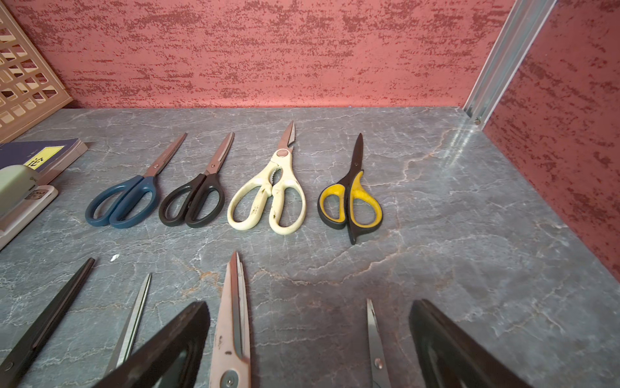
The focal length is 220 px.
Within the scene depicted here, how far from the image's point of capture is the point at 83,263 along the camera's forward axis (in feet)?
0.694

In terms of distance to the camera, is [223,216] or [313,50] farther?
[313,50]

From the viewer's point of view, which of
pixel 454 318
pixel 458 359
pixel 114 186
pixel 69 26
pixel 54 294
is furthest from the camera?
pixel 69 26

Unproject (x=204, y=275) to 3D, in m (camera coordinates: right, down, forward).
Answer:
(-0.093, 0.071, 0.199)

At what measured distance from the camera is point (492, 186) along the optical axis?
0.261 metres

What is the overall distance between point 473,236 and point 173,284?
28.9 cm

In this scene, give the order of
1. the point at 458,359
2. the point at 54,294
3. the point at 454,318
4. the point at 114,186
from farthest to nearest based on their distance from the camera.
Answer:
the point at 114,186, the point at 54,294, the point at 454,318, the point at 458,359

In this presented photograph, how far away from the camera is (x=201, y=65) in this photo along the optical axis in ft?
1.275

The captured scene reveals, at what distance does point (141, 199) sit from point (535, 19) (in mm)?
576

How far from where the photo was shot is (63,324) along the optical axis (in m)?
0.175

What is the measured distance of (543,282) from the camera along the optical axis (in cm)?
18.4

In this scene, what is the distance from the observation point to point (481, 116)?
37.7 cm

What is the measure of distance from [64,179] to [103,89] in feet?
0.718

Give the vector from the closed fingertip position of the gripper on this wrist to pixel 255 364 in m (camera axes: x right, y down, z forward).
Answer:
(-0.037, 0.063, 0.059)

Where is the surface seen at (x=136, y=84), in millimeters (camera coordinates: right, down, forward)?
(-321, -190, 411)

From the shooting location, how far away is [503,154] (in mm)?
302

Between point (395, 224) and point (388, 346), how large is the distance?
108 mm

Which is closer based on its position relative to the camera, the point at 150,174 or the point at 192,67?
the point at 150,174

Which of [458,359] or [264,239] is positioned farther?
[264,239]

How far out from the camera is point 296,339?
0.534 ft

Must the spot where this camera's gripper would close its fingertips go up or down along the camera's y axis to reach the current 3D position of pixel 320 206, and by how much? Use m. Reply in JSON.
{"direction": "up", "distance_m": 0.036}

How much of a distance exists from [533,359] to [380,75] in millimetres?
396

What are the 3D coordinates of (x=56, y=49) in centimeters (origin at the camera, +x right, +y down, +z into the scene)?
(-43.3, -22.9, 37.5)

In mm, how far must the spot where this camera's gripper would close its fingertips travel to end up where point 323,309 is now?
90

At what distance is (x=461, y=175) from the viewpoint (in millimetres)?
276

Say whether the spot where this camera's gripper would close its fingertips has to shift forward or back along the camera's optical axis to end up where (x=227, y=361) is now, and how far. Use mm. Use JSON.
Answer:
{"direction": "forward", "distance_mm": 56}

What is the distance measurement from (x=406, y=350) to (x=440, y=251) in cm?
9.3
